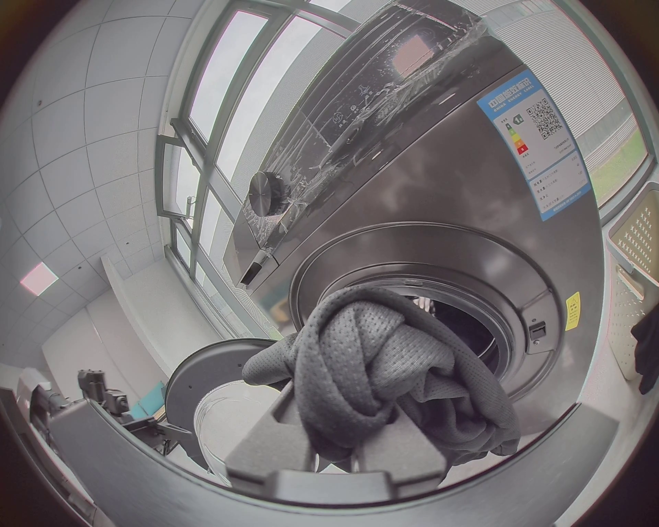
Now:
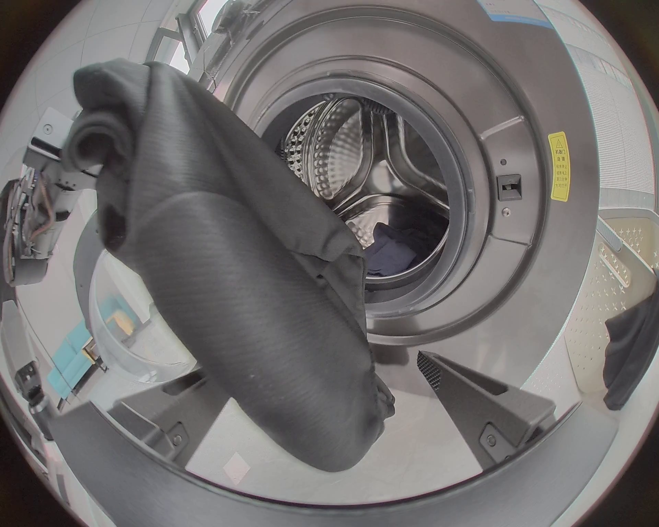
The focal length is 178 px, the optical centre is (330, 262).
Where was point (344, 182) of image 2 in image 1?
hidden
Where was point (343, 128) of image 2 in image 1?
hidden
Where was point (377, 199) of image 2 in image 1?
hidden
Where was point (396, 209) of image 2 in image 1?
hidden
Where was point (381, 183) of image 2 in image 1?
hidden
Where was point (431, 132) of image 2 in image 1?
[486, 317]
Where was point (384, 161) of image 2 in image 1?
hidden
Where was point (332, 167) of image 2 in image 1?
hidden
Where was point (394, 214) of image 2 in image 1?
hidden
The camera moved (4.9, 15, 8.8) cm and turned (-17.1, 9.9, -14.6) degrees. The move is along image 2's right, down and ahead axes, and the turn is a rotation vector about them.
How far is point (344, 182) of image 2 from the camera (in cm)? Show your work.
Match in image 1: hidden, so can't triangulate
Depth by eye ≈ 47.2 cm
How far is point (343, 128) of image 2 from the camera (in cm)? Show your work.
Match in image 1: hidden, so can't triangulate
Depth by eye ≈ 38.7 cm
